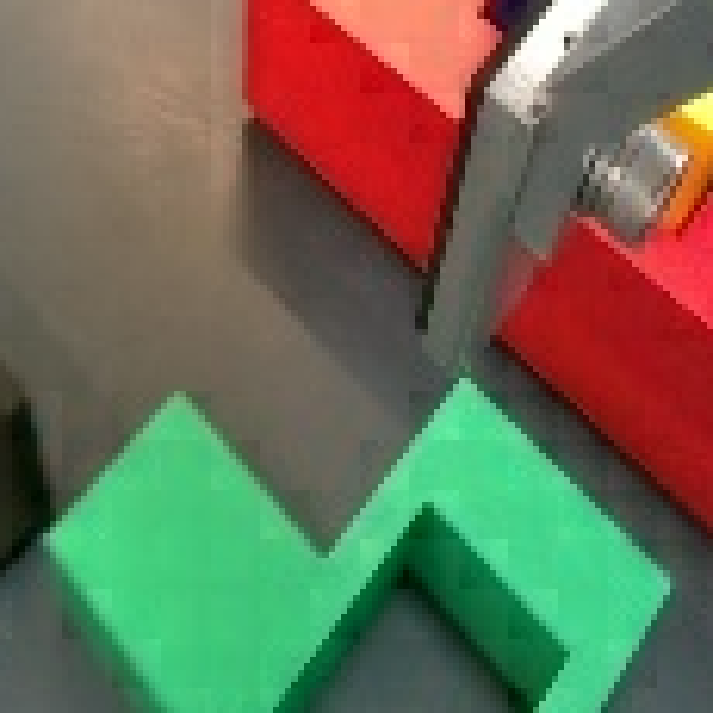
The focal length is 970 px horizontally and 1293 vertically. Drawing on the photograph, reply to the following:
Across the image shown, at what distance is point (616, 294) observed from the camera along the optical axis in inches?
10.20

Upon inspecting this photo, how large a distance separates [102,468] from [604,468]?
0.141 metres

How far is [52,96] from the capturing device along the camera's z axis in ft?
1.061

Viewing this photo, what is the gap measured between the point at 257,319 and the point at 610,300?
0.100 meters

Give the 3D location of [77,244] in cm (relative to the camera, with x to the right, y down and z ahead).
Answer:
(-8.9, -2.7, 29.8)

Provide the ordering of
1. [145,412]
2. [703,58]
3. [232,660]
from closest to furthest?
[703,58] < [232,660] < [145,412]

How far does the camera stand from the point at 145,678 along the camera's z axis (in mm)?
216

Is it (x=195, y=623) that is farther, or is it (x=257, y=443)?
(x=257, y=443)

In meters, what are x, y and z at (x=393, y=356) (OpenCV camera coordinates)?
(0.010, 0.000, 0.295)

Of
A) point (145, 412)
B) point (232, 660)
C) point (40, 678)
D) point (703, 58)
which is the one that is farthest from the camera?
point (145, 412)

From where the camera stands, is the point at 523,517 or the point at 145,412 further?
the point at 145,412

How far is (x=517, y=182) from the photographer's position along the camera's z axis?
123mm

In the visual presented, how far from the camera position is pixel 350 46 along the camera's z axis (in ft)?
0.909

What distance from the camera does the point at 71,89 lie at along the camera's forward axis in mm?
325

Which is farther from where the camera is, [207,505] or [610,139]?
[207,505]

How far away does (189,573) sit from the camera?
0.227 m

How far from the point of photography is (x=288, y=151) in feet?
1.062

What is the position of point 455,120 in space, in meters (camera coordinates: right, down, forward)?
(0.026, -0.047, 0.265)

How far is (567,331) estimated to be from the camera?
0.277 m

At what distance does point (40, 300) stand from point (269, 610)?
0.374 feet

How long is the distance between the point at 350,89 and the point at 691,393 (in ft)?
0.362

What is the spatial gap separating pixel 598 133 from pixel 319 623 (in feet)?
0.438

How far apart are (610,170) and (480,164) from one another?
0.60 inches
